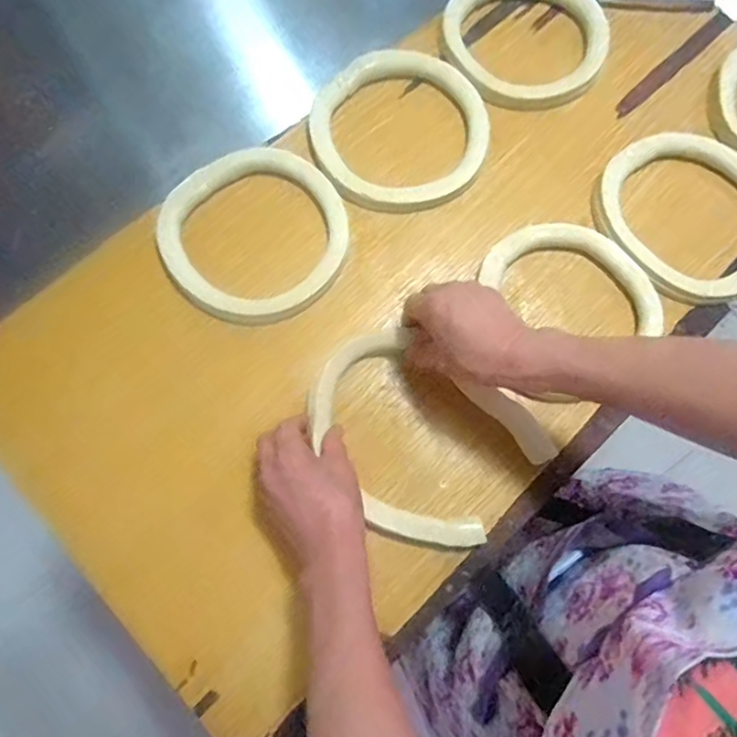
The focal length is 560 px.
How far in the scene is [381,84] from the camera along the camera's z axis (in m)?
0.609

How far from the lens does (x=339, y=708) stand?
0.343 m

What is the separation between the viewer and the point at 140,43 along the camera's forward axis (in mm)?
675

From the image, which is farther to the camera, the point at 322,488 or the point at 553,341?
the point at 322,488

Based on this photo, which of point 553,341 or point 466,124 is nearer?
point 553,341

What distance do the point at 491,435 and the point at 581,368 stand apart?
144mm

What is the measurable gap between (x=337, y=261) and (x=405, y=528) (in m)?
0.267

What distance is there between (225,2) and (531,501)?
2.186 feet

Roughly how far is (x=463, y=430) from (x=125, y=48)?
0.597m

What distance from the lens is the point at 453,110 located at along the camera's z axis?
1.993 ft

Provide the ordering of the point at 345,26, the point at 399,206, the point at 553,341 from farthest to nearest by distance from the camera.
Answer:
the point at 345,26
the point at 399,206
the point at 553,341

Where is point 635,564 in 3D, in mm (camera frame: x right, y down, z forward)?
(192, 141, 405)

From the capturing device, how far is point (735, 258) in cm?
58.9

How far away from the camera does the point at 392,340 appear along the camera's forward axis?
1.677ft

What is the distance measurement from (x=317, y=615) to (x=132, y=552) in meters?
0.212

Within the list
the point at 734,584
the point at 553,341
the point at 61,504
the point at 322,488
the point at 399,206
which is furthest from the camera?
the point at 399,206

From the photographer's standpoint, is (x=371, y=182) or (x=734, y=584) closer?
(x=734, y=584)

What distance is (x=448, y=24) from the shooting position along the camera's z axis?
23.89 inches

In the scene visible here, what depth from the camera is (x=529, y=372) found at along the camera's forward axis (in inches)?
16.21

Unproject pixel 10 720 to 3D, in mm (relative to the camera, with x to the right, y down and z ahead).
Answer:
(-785, 771, 1238)

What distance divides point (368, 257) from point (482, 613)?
1.160 ft

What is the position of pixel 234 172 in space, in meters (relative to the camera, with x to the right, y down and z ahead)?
(-0.135, -0.197, 0.569)

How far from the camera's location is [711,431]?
351mm
